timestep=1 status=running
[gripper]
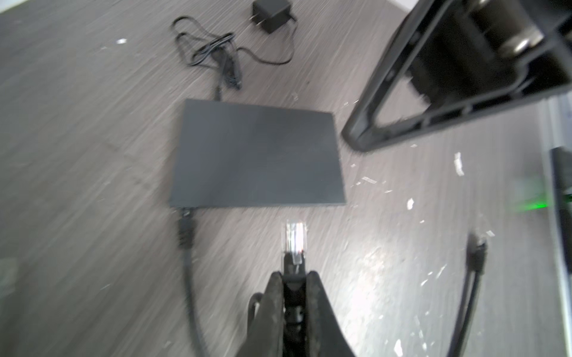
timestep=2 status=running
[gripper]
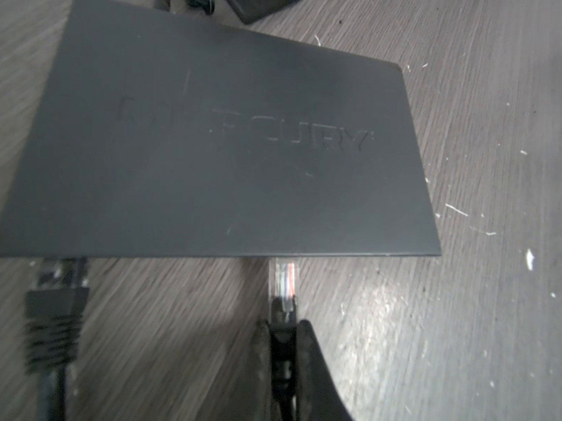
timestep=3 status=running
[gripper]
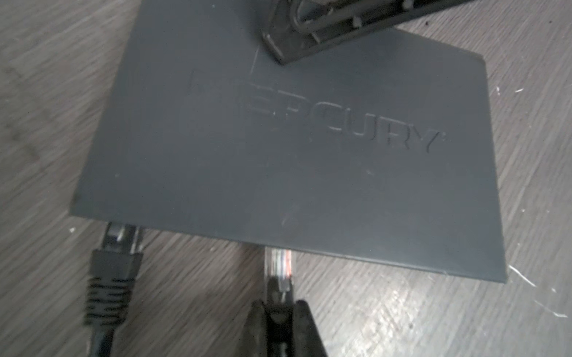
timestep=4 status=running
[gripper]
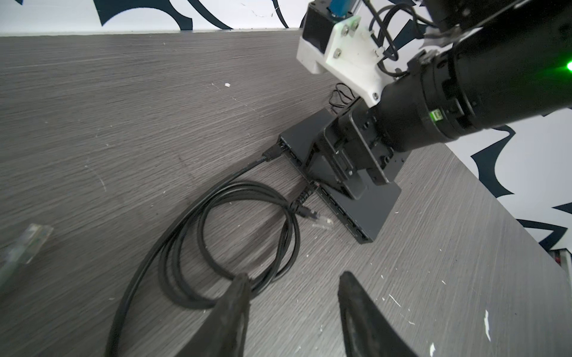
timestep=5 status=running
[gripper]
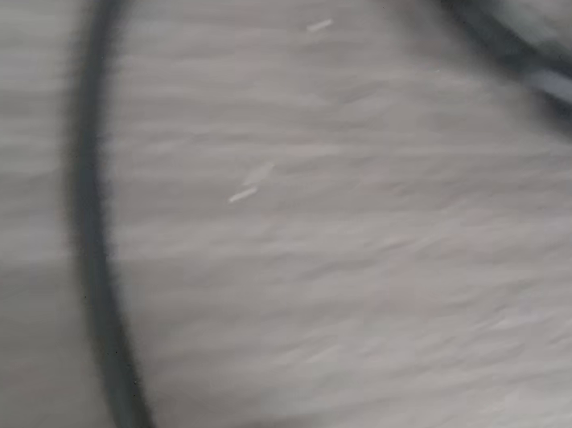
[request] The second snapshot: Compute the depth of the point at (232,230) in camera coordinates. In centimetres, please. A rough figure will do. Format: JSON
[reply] {"value_cm": 9}
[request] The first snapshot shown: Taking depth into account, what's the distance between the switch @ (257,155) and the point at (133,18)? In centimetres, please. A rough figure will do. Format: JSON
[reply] {"value_cm": 24}
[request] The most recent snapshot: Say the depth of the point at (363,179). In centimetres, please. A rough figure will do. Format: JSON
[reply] {"value_cm": 13}
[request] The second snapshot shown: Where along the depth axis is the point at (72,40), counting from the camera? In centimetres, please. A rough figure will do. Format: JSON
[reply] {"value_cm": 9}
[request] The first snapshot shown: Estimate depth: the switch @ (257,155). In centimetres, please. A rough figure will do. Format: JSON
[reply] {"value_cm": 19}
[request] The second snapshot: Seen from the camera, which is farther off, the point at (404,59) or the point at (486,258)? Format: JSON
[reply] {"value": "point at (404,59)"}
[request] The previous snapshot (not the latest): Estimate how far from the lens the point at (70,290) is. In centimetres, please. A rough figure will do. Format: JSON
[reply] {"value_cm": 14}
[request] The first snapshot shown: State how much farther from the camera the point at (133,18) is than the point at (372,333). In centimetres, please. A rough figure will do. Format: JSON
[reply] {"value_cm": 7}
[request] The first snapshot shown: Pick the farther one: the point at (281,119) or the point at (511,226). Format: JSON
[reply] {"value": "point at (511,226)"}
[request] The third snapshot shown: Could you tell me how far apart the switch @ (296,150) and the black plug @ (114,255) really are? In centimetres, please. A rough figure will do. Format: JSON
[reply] {"value_cm": 7}
